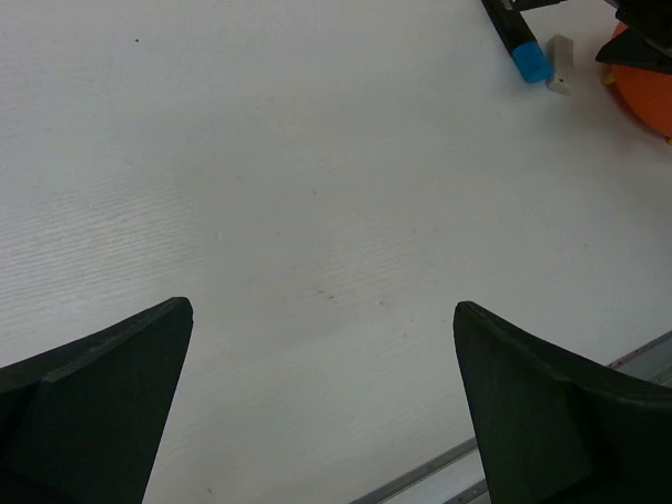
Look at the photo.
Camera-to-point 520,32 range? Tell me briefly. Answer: Looks like 0.377 meters.
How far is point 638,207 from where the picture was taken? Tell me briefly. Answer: Close to 0.385 meters.
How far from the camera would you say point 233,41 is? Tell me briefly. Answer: 0.310 meters, roughly.
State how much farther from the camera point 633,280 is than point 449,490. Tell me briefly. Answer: Just about 0.083 meters.
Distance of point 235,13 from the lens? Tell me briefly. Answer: 0.317 meters, roughly.
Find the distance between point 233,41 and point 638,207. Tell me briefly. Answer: Close to 0.370 meters.
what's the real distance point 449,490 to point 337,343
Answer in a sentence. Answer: I get 0.122 meters.
